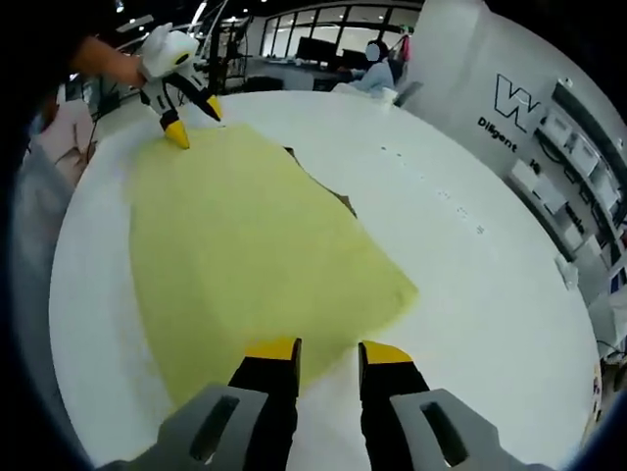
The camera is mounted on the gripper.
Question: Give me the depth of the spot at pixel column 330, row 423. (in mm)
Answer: approx. 95 mm

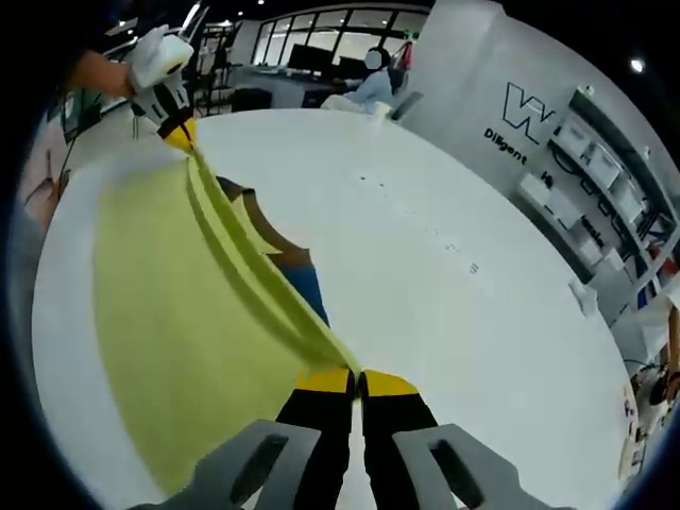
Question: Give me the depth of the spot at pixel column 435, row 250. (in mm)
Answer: approx. 291 mm

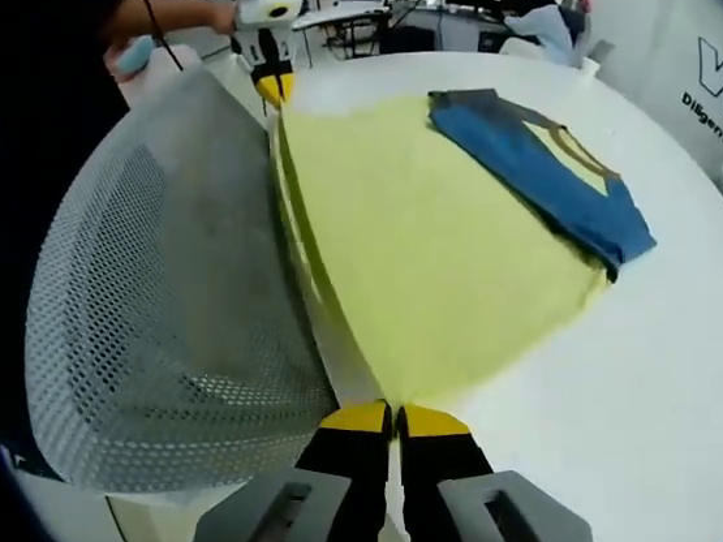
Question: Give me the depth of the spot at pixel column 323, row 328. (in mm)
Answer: approx. 191 mm

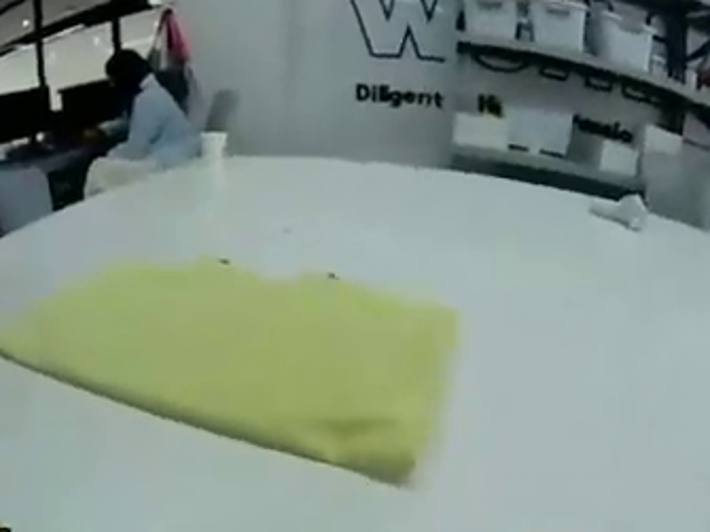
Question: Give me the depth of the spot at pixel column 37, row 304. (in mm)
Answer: approx. 369 mm

